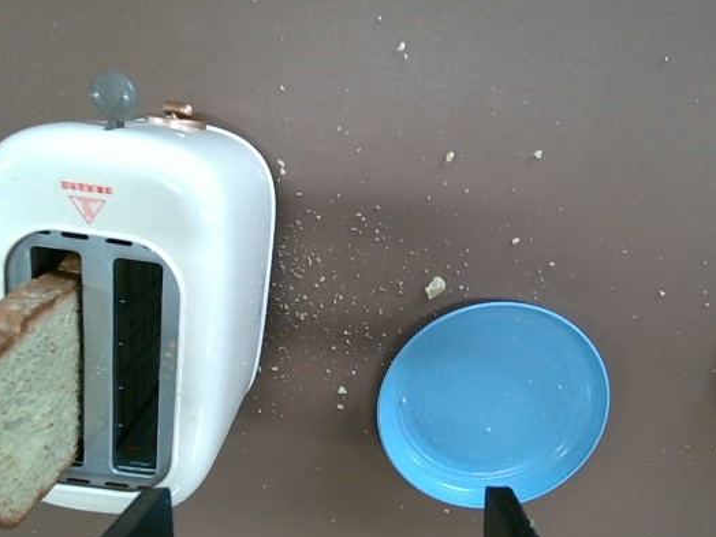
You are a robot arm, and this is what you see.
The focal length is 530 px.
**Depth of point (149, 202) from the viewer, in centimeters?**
approximately 25.7 centimeters

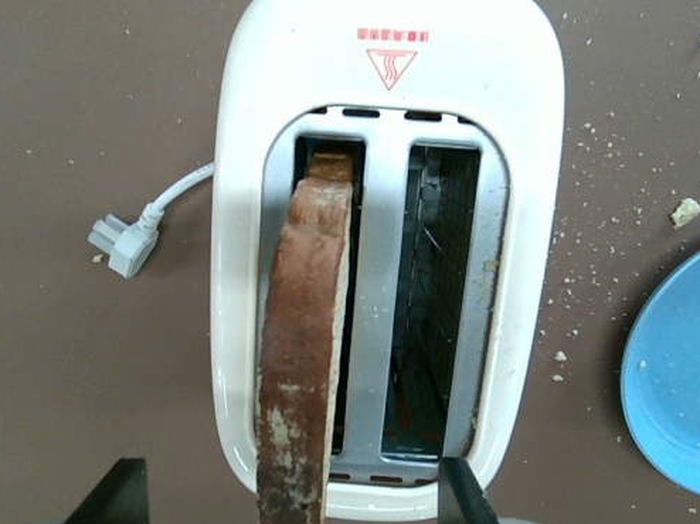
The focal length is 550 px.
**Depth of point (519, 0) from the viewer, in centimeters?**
approximately 19.1 centimeters

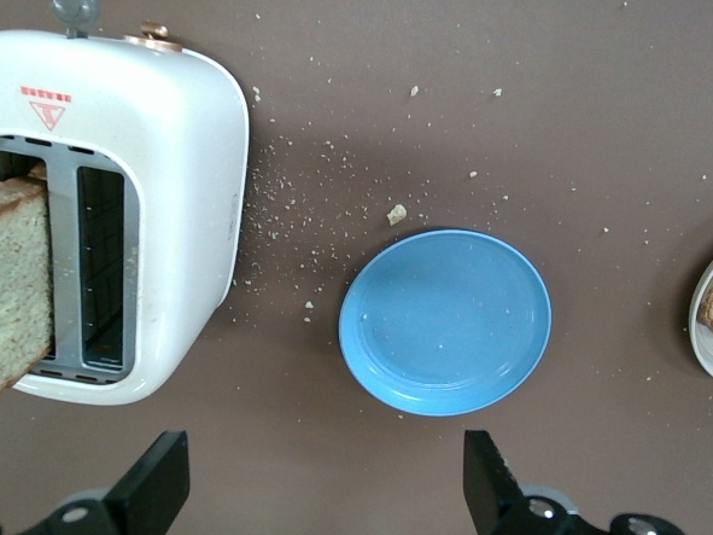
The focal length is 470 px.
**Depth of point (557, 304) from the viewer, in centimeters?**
approximately 45.4 centimeters

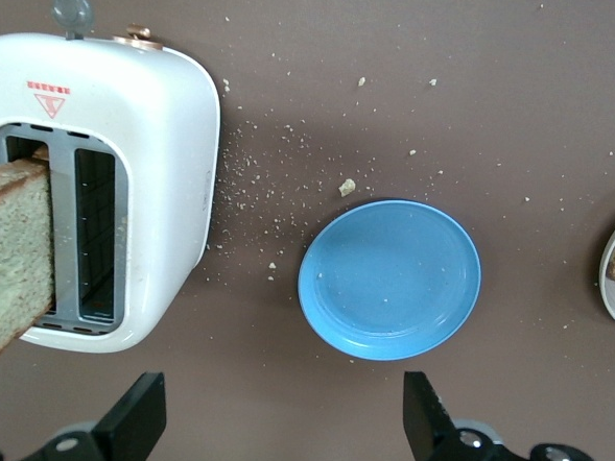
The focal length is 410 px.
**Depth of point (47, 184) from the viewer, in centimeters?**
approximately 26.1 centimeters

